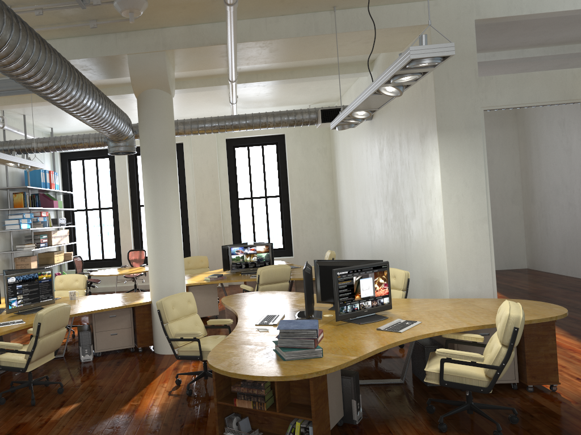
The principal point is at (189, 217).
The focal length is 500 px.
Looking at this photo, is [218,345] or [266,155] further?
[266,155]

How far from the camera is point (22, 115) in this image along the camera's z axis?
11.3 meters

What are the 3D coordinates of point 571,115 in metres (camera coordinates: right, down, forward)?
(8.19, -2.20, 10.80)

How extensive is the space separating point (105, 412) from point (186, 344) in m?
1.10

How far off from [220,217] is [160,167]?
255 inches

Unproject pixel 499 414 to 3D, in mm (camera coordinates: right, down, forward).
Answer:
(2683, 1709, 4361)

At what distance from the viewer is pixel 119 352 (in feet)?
24.0

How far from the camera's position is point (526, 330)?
188 inches

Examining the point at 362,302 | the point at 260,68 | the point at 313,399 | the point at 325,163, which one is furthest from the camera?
the point at 325,163

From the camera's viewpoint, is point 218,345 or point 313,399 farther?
point 218,345

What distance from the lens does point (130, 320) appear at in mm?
7255

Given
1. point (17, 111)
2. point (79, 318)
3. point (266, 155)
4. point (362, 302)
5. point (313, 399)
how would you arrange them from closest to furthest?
point (313, 399)
point (362, 302)
point (79, 318)
point (17, 111)
point (266, 155)

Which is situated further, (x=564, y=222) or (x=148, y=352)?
(x=564, y=222)

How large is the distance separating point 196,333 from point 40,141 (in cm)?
672

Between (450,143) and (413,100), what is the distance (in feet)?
3.44

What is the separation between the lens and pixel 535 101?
20.6ft

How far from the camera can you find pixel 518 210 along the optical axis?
1286cm

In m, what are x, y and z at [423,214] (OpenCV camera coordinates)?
(3.28, -0.04, 7.06)

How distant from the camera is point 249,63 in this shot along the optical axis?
7.54m

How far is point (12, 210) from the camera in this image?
10838mm

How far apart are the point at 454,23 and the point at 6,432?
6.95 meters

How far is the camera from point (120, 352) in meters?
7.33

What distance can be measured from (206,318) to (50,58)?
19.1ft
